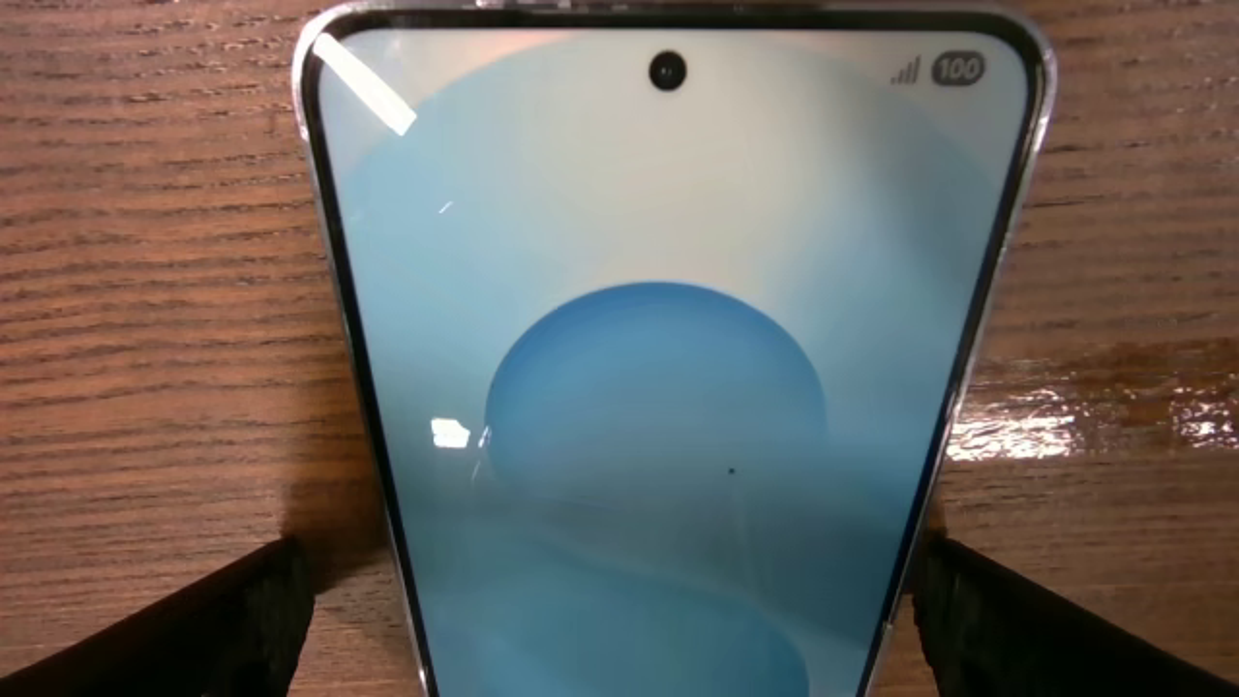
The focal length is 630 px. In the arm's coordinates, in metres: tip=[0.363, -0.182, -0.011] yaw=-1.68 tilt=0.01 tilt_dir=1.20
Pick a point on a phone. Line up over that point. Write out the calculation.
Phone: at (668, 204)
Going straight down, the gripper lands at: (615, 572)
Offset right in the picture ~ 0.006 m
Offset up in the picture ~ 0.056 m
Picture right, in the arm's axes = (cos(yaw), sin(yaw)) = (cos(-1.68), sin(-1.68)) = (-0.109, -0.994)
Picture up, in the arm's axes = (-sin(yaw), cos(yaw)) = (0.994, -0.109)
Move = offset right * picture right + offset up * picture up = 0.006 * (-0.109, -0.994) + 0.056 * (0.994, -0.109) = (0.055, -0.012) m
Goal = tip + move = (0.363, -0.182) + (0.055, -0.012) = (0.418, -0.194) m
Length of the move = sqrt(0.055**2 + (-0.012)**2) = 0.056 m
Lined up to begin with (within 0.02 m)? 0.056 >= 0.02, so no
